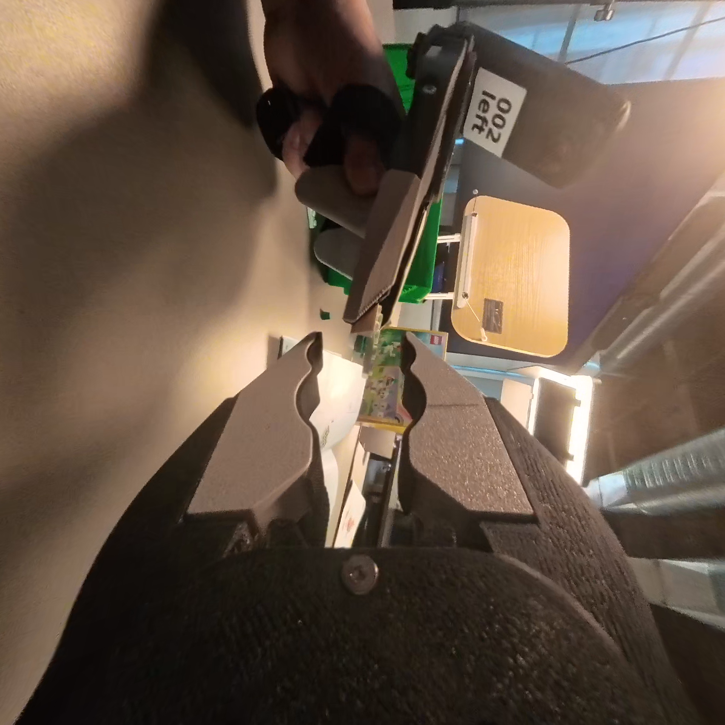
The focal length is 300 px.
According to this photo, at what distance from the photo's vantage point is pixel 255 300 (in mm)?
214

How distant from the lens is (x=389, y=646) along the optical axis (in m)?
0.043

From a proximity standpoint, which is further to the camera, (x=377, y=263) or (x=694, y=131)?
(x=694, y=131)

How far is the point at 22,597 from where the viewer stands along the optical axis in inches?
4.13

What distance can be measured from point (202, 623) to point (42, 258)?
0.397 ft

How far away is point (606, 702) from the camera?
3.8 cm

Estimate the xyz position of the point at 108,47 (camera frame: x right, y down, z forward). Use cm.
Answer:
(-9.1, -11.3, 10.9)

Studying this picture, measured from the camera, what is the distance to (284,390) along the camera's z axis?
0.097 meters

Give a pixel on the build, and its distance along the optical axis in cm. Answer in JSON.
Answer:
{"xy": [369, 333], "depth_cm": 13.4}

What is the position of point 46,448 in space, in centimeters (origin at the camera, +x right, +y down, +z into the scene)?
(-11.0, 3.0, 10.6)

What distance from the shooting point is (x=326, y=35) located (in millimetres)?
145

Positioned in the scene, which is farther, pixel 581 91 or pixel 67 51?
pixel 581 91

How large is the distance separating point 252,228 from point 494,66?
164 millimetres

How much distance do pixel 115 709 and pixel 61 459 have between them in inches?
4.26

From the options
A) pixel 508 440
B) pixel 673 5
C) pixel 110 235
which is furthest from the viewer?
pixel 673 5

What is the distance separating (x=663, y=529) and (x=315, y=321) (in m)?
4.311

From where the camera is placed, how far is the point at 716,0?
171.5cm

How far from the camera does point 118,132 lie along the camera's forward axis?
0.381ft
